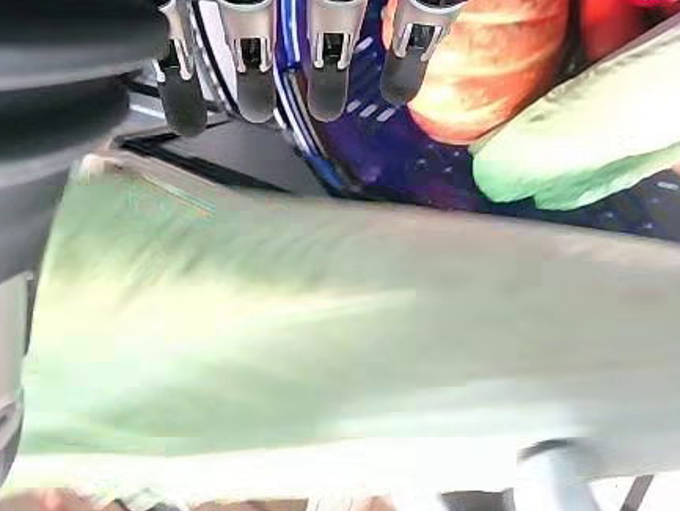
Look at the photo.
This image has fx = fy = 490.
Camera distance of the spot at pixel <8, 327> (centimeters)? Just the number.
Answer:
6.4
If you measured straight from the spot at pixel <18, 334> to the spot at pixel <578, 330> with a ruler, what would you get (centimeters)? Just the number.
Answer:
15.1
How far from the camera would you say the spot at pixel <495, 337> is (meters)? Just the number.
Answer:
0.154
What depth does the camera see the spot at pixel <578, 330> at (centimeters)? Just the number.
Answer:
16.1
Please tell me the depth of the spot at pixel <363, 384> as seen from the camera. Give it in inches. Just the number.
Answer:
5.7
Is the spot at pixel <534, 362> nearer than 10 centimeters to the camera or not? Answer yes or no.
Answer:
no
